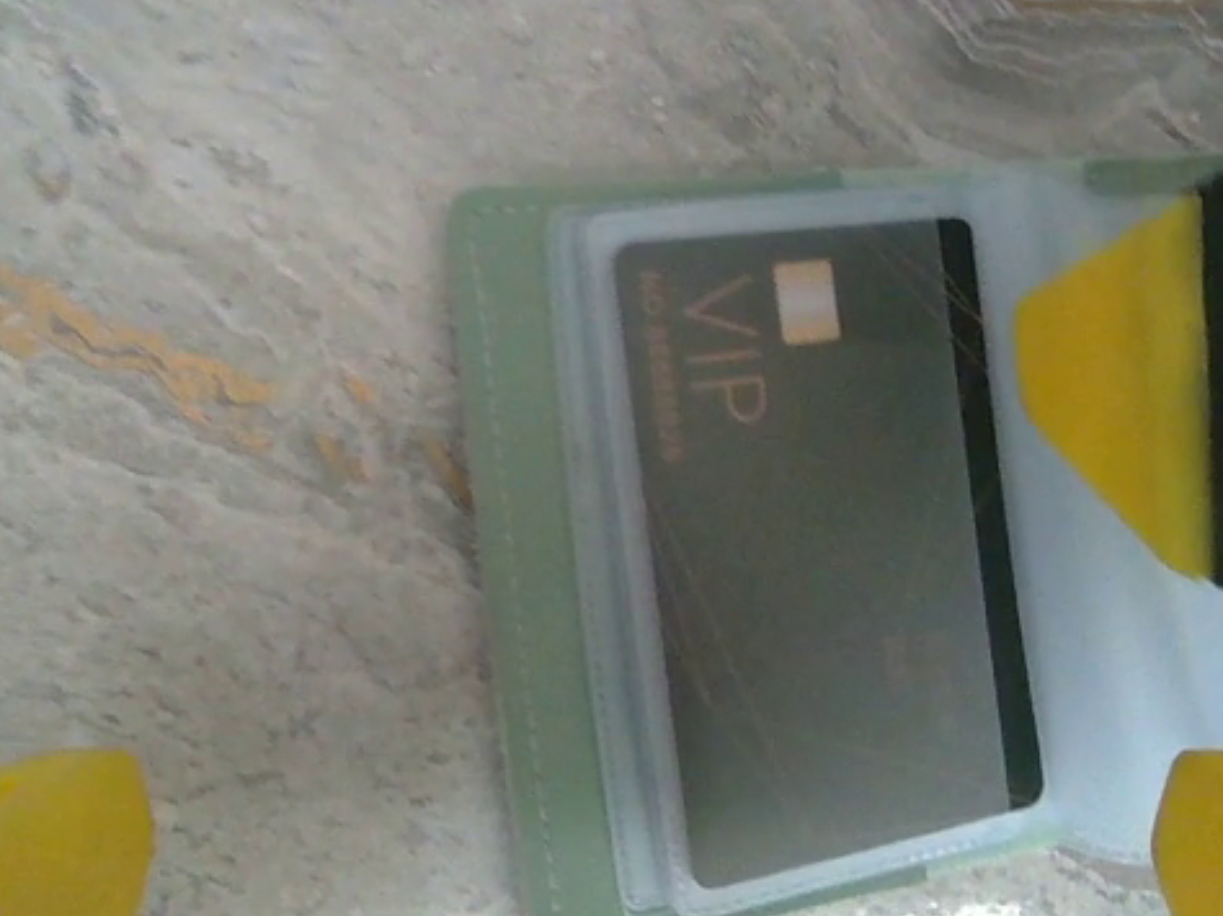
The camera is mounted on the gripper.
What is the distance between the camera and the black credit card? 0.138 metres
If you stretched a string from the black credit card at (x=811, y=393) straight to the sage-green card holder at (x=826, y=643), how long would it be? 0.034 metres
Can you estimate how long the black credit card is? 0.085 metres
